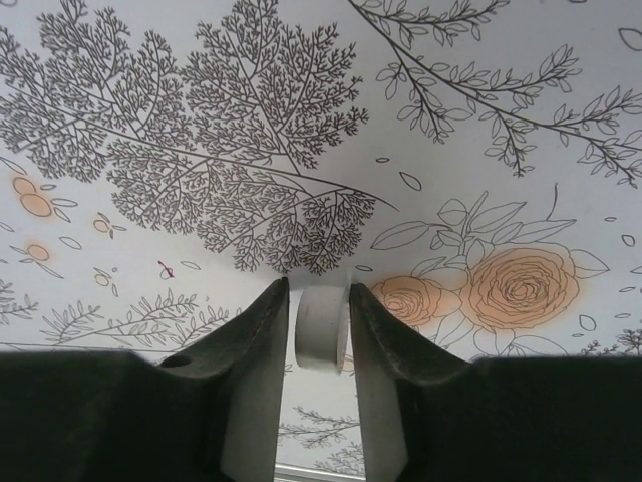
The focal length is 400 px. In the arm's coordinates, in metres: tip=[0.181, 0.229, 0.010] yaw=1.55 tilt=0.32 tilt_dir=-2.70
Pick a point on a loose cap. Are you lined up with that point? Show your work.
Loose cap: pixel (321, 329)
Spot straight below the gripper: (318, 290)
Error right in the picture ~ 0.004 m
Error up in the picture ~ -0.003 m
Picture right, in the arm's axes = (cos(yaw), sin(yaw)) = (cos(1.55), sin(1.55)) = (0.021, 1.000)
Picture up, in the arm's axes = (-sin(yaw), cos(yaw)) = (-1.000, 0.021)
Move = error right * picture right + error up * picture up = 0.004 * (0.021, 1.000) + (-0.003) * (-1.000, 0.021) = (0.003, 0.004) m
Target = tip + move = (0.181, 0.229) + (0.003, 0.004) = (0.184, 0.233) m
Length of the move = sqrt(0.003**2 + 0.004**2) = 0.005 m
Lined up (within 0.02 m)? 0.005 < 0.02, so yes
